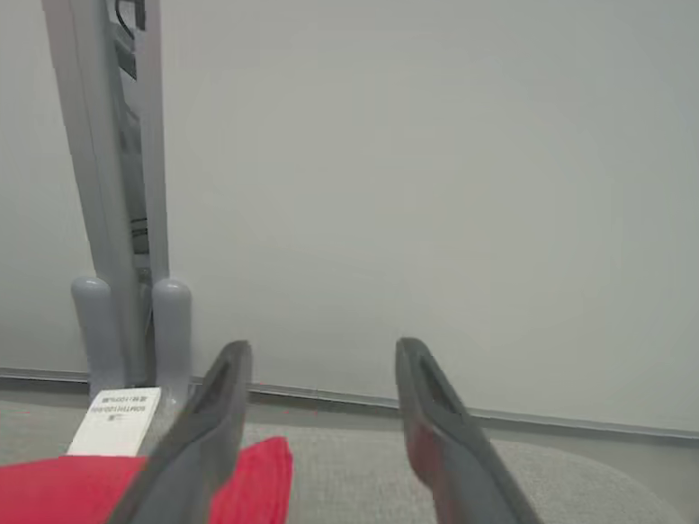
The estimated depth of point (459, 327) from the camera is 48.1 centimeters.
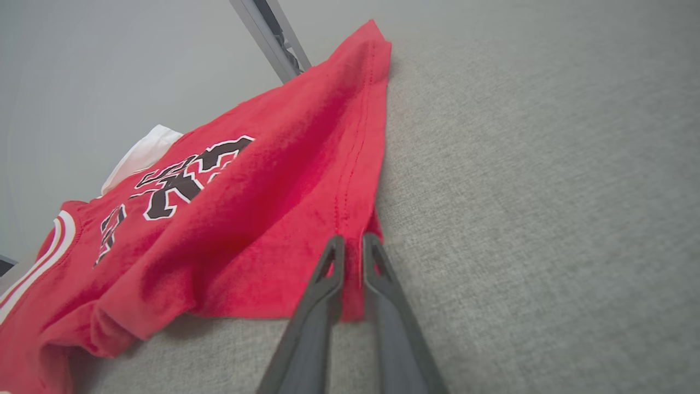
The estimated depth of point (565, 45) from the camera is 14.0 centimeters.
